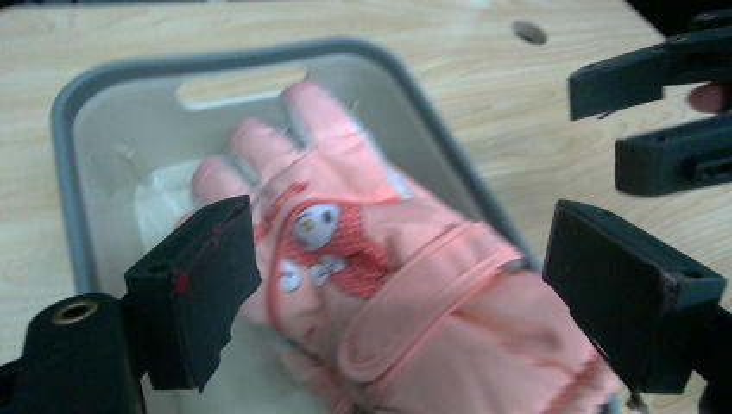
Question: Estimate the real-world distance between the spot at x=504, y=62 and the spot at x=701, y=226. (in centimeters) Just the number.
Answer: 26.2

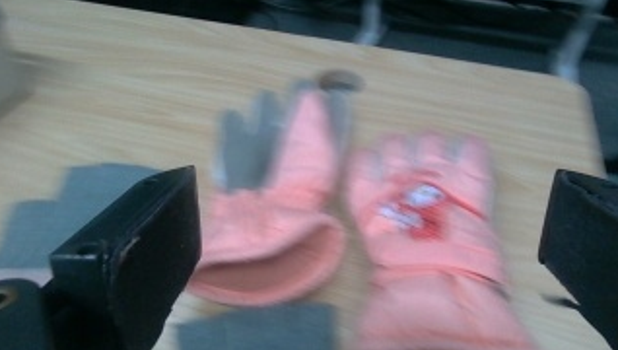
Question: Estimate the real-world distance between the spot at x=508, y=119 and the spot at x=494, y=179. (in centimeters) Just the number.
Answer: 8.8

